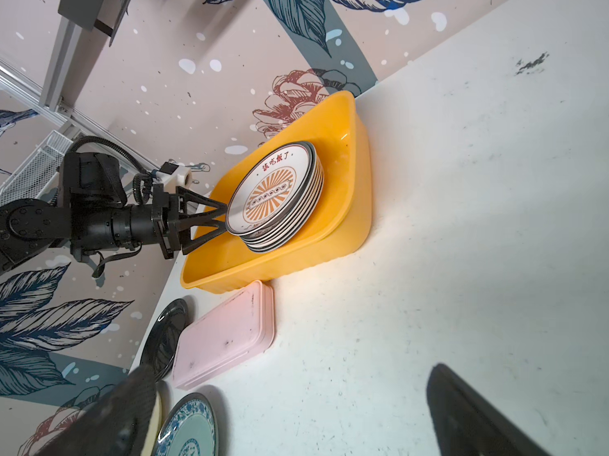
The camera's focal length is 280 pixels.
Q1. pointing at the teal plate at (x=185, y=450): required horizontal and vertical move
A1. 138 mm to the left, 329 mm down

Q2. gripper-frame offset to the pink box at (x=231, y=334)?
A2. 78 mm to the left, 209 mm down, 207 mm forward

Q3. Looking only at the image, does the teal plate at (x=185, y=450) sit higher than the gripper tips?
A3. nope

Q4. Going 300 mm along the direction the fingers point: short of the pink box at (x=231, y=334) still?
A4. nope

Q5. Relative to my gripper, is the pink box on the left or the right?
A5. left

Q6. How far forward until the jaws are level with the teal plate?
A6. 136 mm

